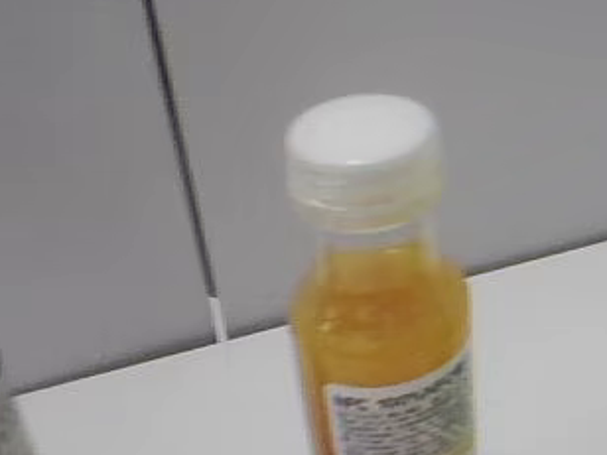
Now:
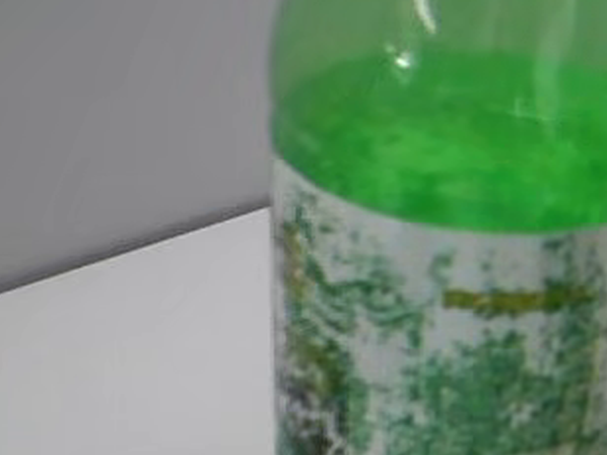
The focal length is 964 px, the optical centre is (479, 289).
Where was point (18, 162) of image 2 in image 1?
[500, 214]
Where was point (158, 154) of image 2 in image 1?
[592, 210]
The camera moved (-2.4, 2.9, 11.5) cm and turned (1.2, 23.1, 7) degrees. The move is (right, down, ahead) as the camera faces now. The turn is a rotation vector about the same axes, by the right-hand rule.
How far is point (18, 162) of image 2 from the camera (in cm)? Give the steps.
Same point in image 1: (500, 214)
Lens distortion: small
Corrected for the turn = (500, 214) rotated by (-1.2, -23.1, -7) degrees = (85, 253)
Parallax in y = 253 - 162 = 91 px
Pixels from centre = 253 - 289 = -36 px
Depth = (focal length * move down - pixels from centre * move ahead) / parallax = (964 * 2.9 - (-36) * 11.5) / 91 = (2795.6 - (-414)) / 91 = 3209.6 / 91 = 35.3 cm
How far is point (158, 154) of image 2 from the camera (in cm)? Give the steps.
Same point in image 1: (592, 210)
Lens distortion: small
Corrected for the turn = (592, 210) rotated by (-1.2, -23.1, -7) degrees = (186, 239)
Parallax in y = 239 - 154 = 85 px
Pixels from centre = 239 - 289 = -50 px
Depth = (focal length * move down - pixels from centre * move ahead) / parallax = (964 * 2.9 - (-50) * 11.5) / 85 = (2795.6 - (-575)) / 85 = 3370.6 / 85 = 39.7 cm
